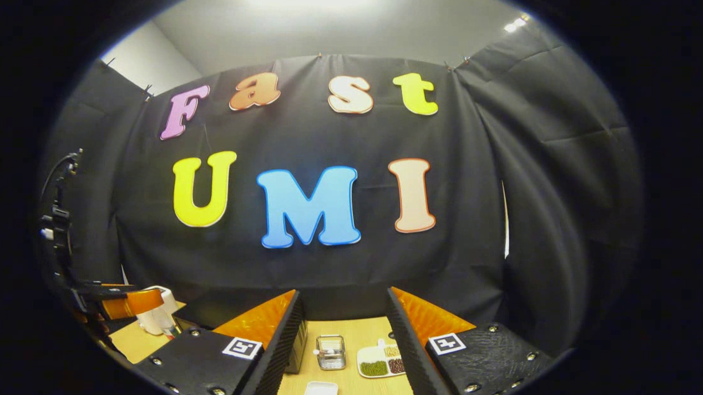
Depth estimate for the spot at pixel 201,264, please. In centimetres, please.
About 58.0 centimetres

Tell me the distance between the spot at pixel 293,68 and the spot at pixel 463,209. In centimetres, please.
About 101.2 centimetres

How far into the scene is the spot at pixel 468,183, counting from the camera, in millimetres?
About 711 millimetres

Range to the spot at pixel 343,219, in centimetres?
About 67.9 centimetres

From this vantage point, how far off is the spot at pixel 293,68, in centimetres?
About 73.8 centimetres

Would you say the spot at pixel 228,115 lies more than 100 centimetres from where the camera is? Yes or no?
No

